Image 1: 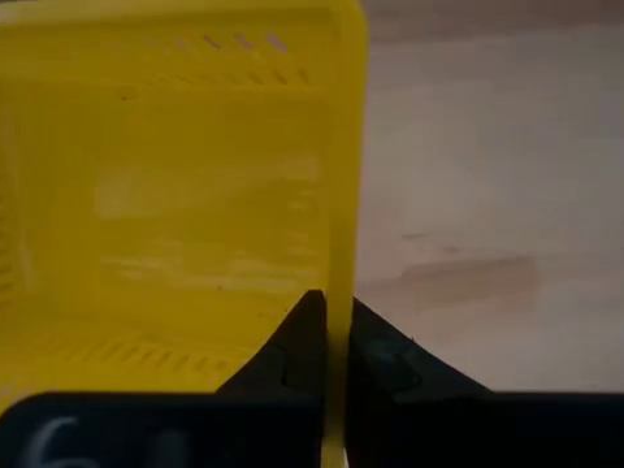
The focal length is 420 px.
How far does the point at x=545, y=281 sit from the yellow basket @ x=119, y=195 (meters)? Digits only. 0.227
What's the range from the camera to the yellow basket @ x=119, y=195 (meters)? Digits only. 0.192
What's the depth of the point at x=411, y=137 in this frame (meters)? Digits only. 0.205
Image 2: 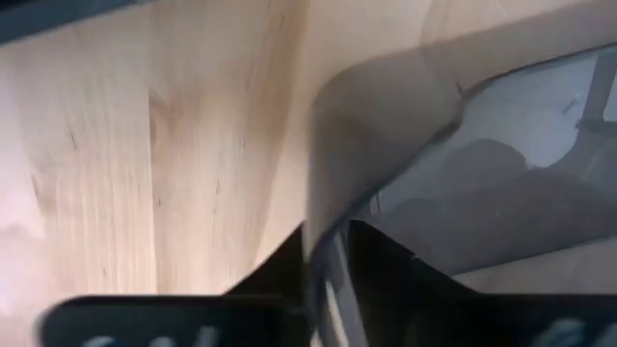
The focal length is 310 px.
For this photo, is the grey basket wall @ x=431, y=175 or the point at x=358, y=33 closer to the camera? point at x=358, y=33
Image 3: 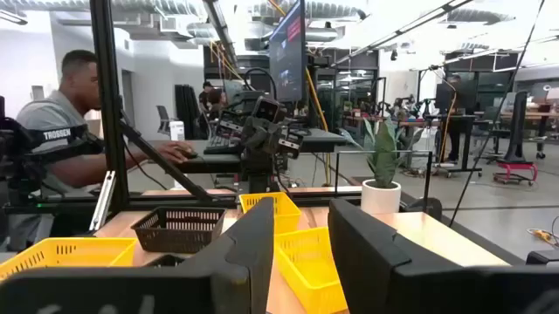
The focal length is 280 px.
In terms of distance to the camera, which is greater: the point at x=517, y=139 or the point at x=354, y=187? point at x=517, y=139
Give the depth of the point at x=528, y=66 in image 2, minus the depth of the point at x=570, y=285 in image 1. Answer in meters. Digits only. -0.125
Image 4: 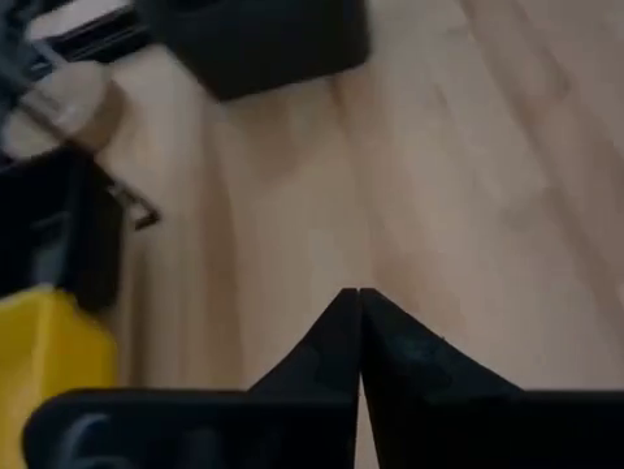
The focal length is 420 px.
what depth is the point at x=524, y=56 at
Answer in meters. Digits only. 0.353
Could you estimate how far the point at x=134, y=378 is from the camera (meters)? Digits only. 0.336
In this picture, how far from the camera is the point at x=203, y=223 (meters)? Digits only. 0.392
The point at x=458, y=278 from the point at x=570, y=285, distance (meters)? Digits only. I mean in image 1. 0.067
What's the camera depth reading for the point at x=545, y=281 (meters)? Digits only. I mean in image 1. 0.237
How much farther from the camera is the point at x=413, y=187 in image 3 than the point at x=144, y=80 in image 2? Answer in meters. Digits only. 3.418
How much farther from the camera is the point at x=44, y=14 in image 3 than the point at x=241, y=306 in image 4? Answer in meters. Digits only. 3.574
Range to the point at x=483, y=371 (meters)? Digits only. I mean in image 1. 0.245
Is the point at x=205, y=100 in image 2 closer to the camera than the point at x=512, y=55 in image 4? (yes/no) yes
